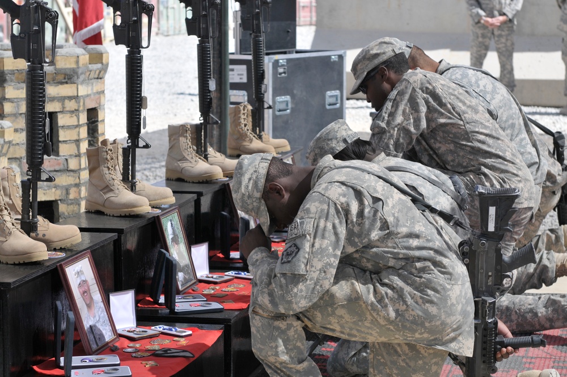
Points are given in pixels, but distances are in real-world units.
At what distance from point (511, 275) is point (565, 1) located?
50.6ft

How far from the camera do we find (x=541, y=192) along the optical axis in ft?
26.4

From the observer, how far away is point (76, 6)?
1057 centimetres

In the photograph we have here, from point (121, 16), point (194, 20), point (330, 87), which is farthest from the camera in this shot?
point (330, 87)

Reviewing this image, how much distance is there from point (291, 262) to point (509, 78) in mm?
18998

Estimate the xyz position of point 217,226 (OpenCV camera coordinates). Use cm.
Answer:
(-36, 21, 796)

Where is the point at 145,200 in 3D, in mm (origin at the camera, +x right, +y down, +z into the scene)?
(-605, 53, 6449)

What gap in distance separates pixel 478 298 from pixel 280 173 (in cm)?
109

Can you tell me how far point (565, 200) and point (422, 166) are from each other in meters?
3.63

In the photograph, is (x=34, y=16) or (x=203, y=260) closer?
(x=34, y=16)

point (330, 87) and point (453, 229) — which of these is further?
point (330, 87)

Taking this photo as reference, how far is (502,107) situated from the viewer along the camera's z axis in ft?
23.8

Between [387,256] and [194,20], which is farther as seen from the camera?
[194,20]

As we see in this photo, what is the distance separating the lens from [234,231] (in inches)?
324

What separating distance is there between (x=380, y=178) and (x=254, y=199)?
0.41 metres

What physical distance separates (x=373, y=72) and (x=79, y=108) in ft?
9.12

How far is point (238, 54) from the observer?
11.9 meters

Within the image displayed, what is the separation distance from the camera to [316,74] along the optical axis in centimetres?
1266

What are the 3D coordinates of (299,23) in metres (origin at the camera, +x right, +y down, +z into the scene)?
(0.51, -5.43, 48.54)

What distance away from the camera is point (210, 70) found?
8.25 m

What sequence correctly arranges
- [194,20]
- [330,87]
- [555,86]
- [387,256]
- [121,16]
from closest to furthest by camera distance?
[387,256] < [121,16] < [194,20] < [330,87] < [555,86]

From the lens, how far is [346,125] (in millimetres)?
6298

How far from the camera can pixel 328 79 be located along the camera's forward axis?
12.9 m
